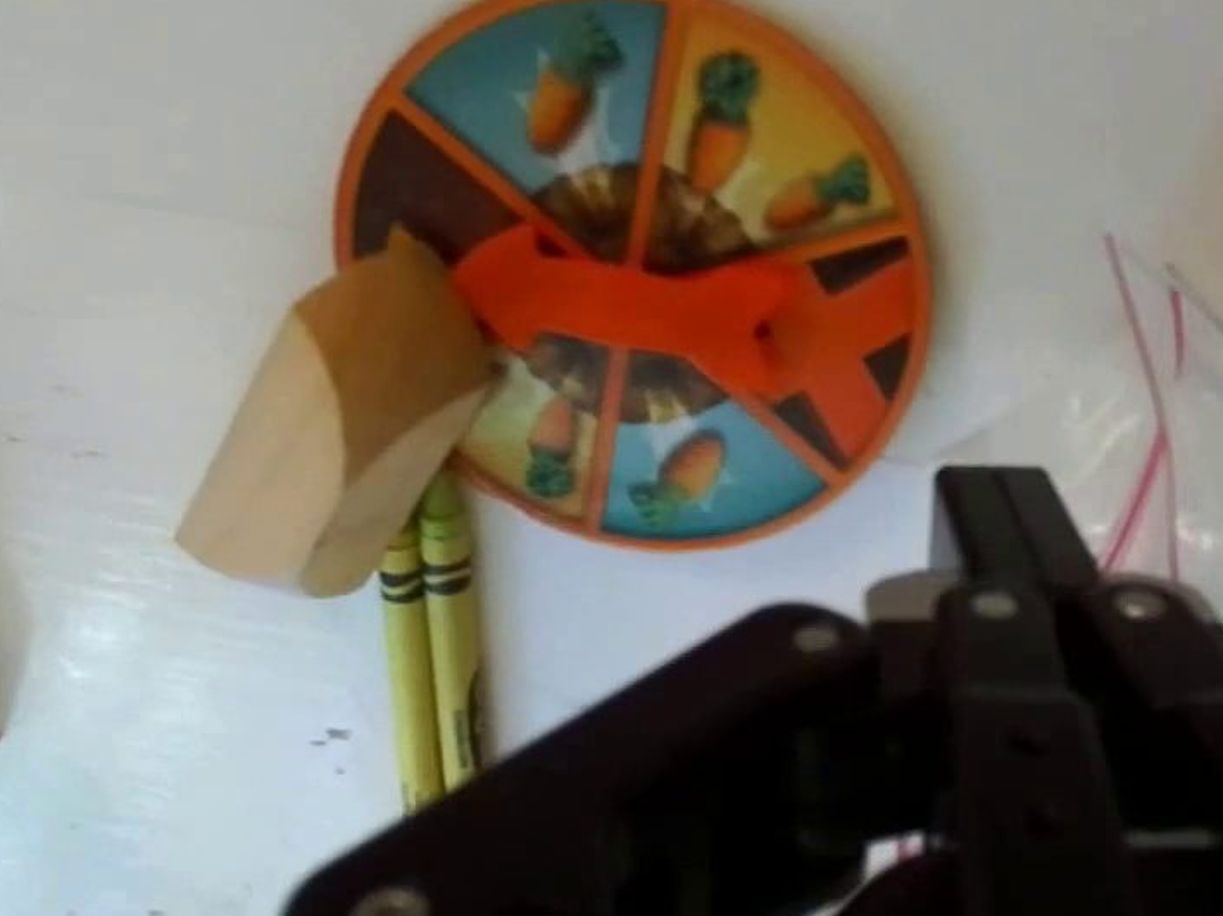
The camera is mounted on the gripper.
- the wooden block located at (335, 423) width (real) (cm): 3.4
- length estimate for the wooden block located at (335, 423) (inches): 2.5
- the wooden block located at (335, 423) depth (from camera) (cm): 18.9
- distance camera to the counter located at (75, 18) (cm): 19.5
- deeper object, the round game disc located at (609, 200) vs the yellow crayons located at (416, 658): yellow crayons
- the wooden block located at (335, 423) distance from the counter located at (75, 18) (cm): 7.6
